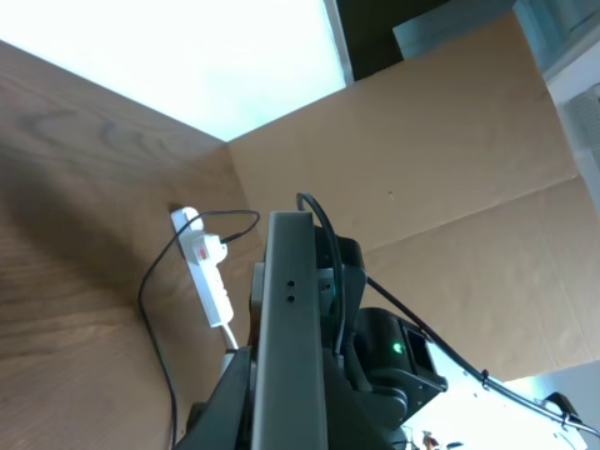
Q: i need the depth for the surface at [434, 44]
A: 938mm
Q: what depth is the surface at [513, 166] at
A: 916mm
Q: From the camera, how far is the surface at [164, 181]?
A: 711mm
